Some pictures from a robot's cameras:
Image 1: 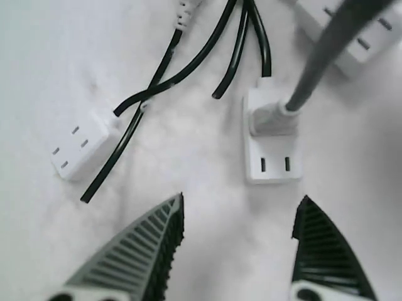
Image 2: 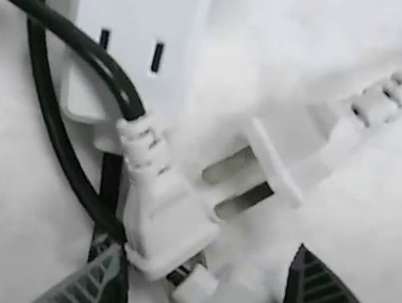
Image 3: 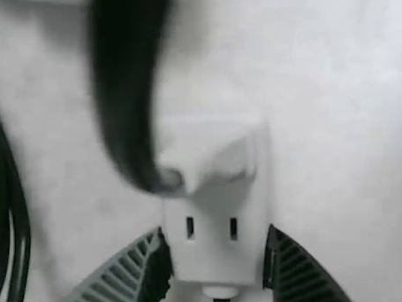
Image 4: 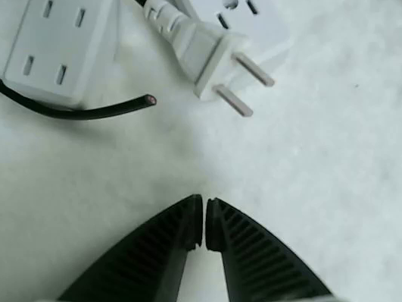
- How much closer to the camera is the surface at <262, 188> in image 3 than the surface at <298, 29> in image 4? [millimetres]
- 35 mm
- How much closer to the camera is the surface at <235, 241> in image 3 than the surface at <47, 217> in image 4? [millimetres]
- 27 mm
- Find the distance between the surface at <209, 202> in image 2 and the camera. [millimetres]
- 112 mm
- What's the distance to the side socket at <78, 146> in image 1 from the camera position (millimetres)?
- 186 mm
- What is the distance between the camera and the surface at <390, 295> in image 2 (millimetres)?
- 129 mm
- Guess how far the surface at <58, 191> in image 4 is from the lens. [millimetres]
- 136 mm
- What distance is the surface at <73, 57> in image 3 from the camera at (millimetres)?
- 120 mm
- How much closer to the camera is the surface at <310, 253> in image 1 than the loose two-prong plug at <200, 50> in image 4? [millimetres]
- 32 mm
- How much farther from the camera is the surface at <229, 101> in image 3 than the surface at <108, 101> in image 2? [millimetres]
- 21 mm
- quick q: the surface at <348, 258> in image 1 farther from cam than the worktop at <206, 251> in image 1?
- no
